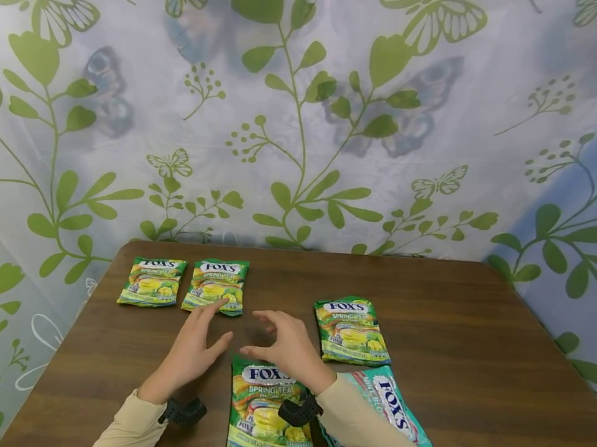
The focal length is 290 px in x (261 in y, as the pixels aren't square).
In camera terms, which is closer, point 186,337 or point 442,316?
point 186,337

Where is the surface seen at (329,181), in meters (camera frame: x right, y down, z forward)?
(0.070, -0.108, 0.687)

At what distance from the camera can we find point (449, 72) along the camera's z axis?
20.55 inches

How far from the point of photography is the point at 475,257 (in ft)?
2.860

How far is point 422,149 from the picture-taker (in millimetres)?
615

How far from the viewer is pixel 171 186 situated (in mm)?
710

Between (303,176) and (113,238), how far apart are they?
0.550 meters

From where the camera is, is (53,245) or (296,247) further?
(296,247)

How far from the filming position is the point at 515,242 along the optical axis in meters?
0.815

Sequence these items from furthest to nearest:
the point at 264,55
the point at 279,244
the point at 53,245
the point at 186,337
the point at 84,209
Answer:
the point at 279,244
the point at 84,209
the point at 53,245
the point at 264,55
the point at 186,337

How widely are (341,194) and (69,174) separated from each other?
61.3 cm

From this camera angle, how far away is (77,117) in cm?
51.6

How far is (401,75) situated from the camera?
52.0 centimetres

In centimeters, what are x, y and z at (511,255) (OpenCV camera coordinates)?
(53.5, 9.0, 83.4)

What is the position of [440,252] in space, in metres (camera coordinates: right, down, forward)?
(0.379, 0.087, 0.861)

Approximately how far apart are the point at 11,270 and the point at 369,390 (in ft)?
2.251

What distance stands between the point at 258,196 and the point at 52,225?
0.470 meters

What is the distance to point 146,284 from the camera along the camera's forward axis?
623 millimetres

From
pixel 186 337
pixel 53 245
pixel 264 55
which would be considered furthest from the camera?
pixel 53 245

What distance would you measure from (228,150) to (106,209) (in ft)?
1.198

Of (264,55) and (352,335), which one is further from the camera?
(352,335)

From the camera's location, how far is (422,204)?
2.435 feet

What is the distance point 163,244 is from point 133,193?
0.569ft
